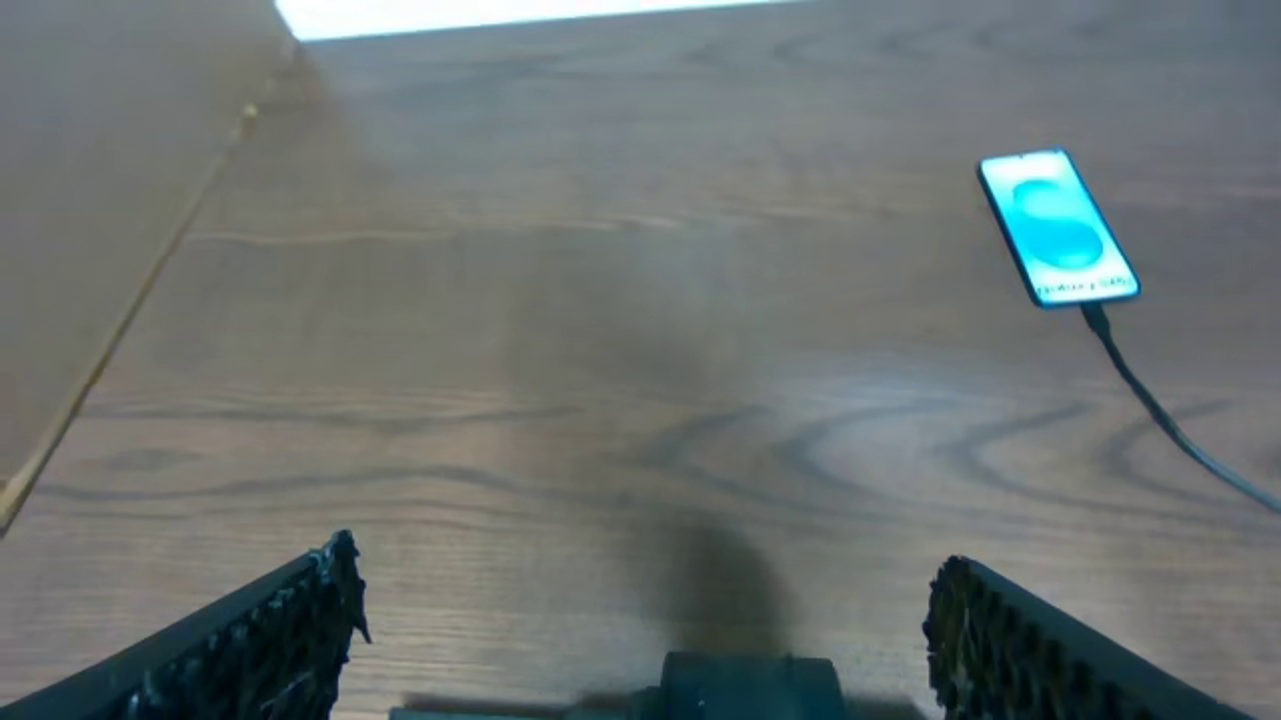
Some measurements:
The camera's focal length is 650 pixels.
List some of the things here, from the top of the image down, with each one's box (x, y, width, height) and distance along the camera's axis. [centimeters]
smartphone: [979, 148, 162, 160], 50.4 cm
black charging cable: [1081, 302, 200, 212], 47.9 cm

